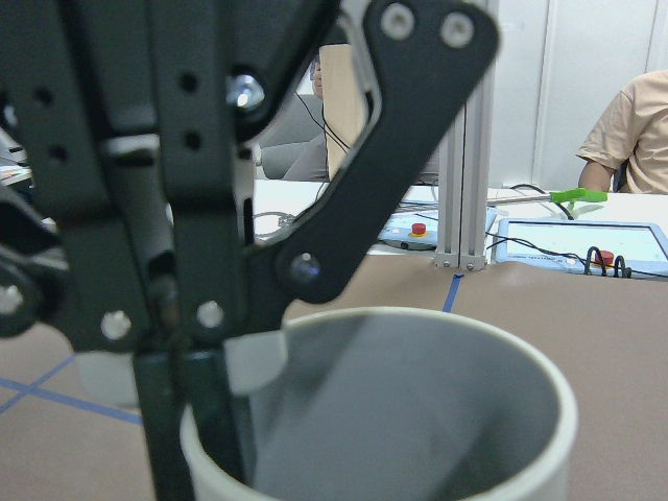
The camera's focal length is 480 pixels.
Which is nearer to us in this shot, pixel x=295, y=182 or pixel x=637, y=212? Should be pixel x=637, y=212.
Which is nearer to us in this shot, pixel x=487, y=365 or pixel x=618, y=175? Should be pixel x=487, y=365.
Which is nearer to us in this shot, pixel x=409, y=450 or pixel x=622, y=304? Should be pixel x=409, y=450.
What distance is pixel x=114, y=25 from the camera at (m)? 0.087 m, roughly.
Please determine how far apart pixel x=295, y=182 and pixel x=618, y=175 are. Use m. Best guess: 1.035 m.
Tell me the distance between pixel x=114, y=25 and pixel x=622, y=304. Use m. They're about 0.632 m apart.
How much distance lies between pixel x=637, y=212 and pixel x=409, y=450, point to point (m)? Estimated: 1.141 m.
